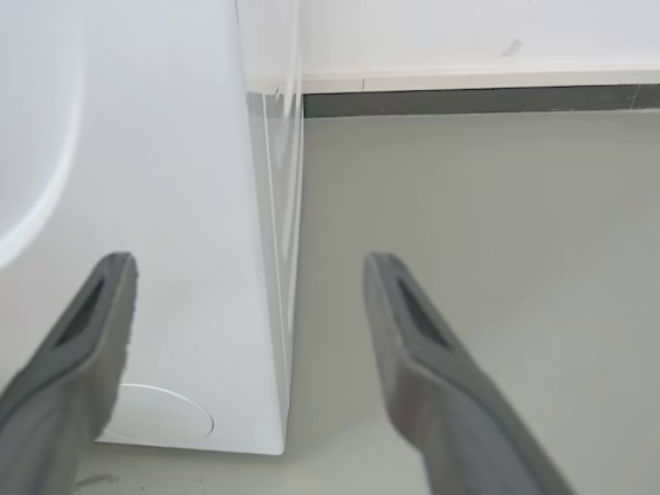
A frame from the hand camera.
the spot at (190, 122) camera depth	266mm.
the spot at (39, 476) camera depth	65mm.
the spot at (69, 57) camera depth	252mm.
